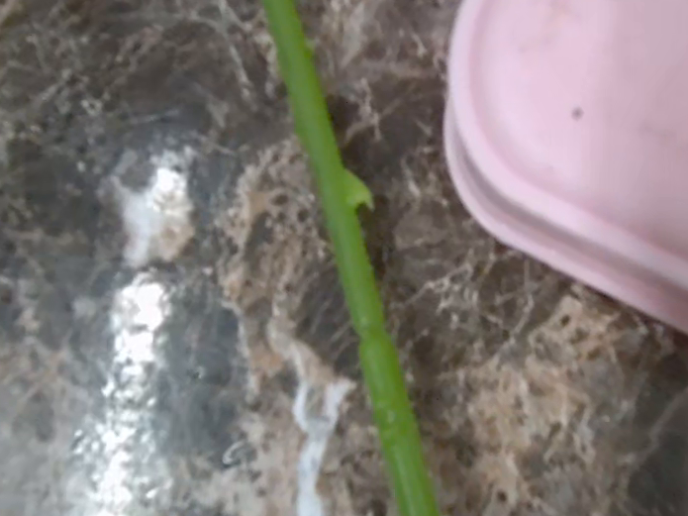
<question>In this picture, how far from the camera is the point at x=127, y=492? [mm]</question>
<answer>105</answer>
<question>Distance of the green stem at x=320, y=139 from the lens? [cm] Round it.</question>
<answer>11</answer>
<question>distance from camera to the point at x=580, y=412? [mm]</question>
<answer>99</answer>
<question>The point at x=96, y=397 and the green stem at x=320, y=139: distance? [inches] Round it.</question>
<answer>2</answer>
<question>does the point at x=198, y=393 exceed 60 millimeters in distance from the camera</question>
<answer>yes</answer>
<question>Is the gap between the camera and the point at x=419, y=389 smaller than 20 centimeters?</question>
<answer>yes</answer>
